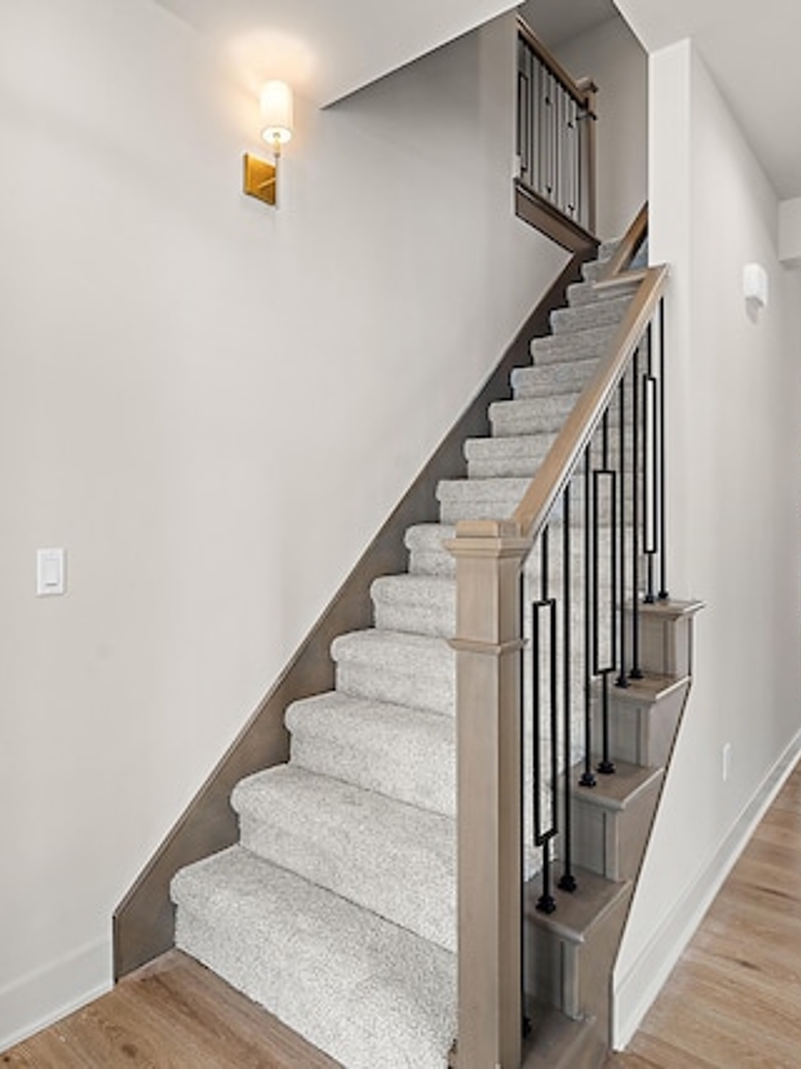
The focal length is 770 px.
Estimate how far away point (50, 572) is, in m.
1.85
